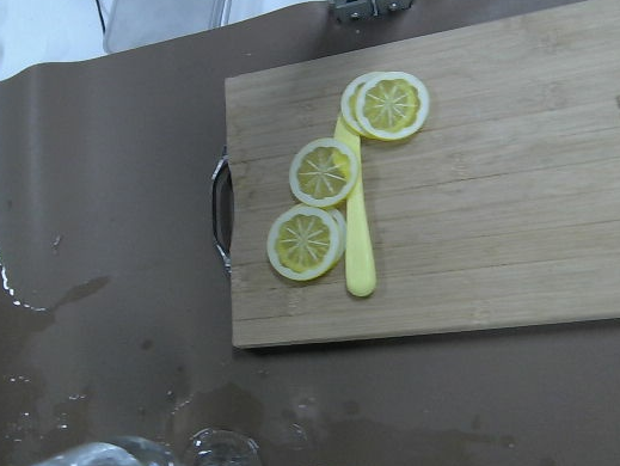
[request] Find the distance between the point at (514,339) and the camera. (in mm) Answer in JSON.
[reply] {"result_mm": 393}
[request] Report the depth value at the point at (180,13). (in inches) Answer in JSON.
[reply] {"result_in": 25.2}
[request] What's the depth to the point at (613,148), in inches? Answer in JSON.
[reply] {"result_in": 15.6}
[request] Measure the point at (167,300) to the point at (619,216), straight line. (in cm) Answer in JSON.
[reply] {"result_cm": 35.0}
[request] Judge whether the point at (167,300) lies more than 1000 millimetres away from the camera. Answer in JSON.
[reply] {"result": false}
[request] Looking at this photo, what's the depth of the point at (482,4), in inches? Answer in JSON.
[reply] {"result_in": 18.5}
